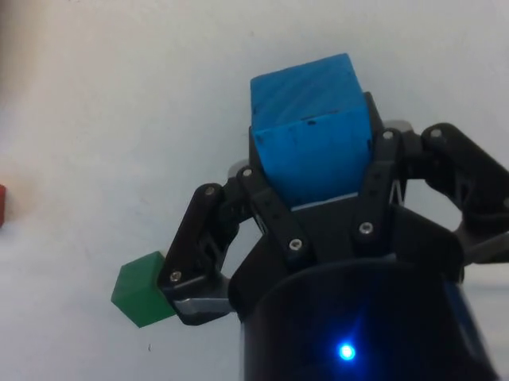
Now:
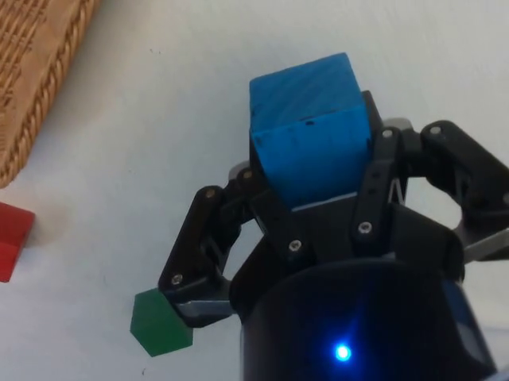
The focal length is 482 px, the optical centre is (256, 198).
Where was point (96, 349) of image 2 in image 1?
[98, 325]
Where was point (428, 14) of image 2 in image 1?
out of view
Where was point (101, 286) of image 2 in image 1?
[86, 259]
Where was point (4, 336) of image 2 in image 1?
[9, 314]
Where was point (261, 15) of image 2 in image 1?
out of view
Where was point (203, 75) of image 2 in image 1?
[129, 19]
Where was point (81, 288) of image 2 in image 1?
[68, 262]
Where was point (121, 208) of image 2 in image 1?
[84, 175]
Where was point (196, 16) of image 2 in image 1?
out of view
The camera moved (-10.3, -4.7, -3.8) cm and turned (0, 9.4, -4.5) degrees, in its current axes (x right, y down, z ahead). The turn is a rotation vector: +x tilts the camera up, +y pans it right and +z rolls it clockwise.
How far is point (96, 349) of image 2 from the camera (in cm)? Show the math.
In image 1: (98, 325)
Lens distortion: small
Corrected for the turn = (98, 325) rotated by (0, -9.4, 4.5) degrees = (-6, 317)
Disparity in x = -6 - 96 = -102 px
Pixels from centre = -6 - 256 = -262 px
Depth = (focal length · move right - pixels from centre · move ahead) / disparity = (482 · (-10.3) - (-262) · (-3.8)) / (-102) = (-4964.6 - 995.6) / (-102) = -5960.2 / (-102) = 58.4 cm
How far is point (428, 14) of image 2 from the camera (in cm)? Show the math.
In image 1: out of view, so can't triangulate
Estimated depth ≈ 37.6 cm
